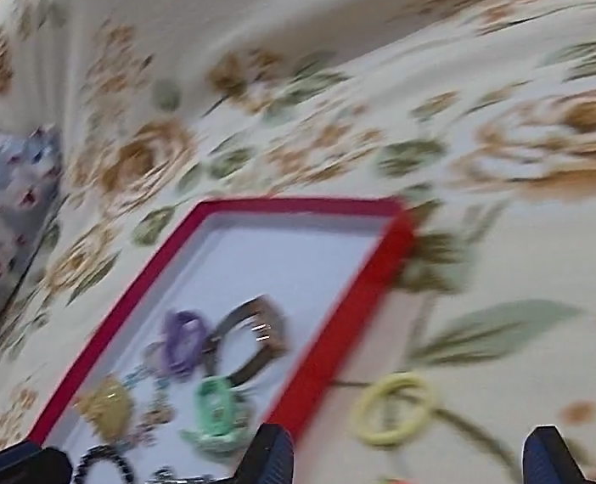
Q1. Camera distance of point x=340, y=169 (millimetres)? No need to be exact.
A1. Approximately 398 millimeters.

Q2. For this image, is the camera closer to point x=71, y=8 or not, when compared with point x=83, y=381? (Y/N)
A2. N

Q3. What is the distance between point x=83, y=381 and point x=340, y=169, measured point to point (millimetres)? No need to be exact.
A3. I get 252 millimeters.

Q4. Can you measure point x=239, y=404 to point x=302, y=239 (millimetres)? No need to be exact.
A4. Best guess: 132 millimeters.

